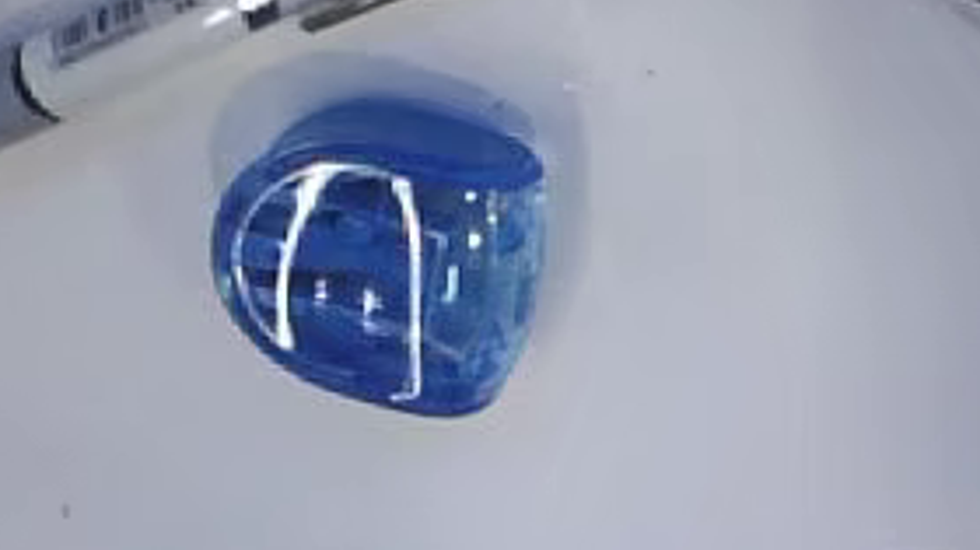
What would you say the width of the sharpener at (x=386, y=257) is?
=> 4 cm
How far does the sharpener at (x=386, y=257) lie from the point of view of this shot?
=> 21 cm
